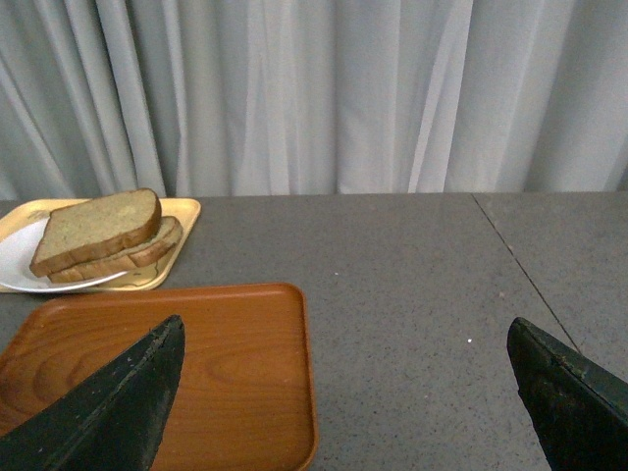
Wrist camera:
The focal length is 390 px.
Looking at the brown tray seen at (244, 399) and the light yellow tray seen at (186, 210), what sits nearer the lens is the brown tray.
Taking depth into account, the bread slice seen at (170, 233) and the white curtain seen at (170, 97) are 23.8 cm apart.
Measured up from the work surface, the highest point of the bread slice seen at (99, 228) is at 8.1 cm.
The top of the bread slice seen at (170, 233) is 5.5 cm above the work surface.
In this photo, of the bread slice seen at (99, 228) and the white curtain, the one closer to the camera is the bread slice.
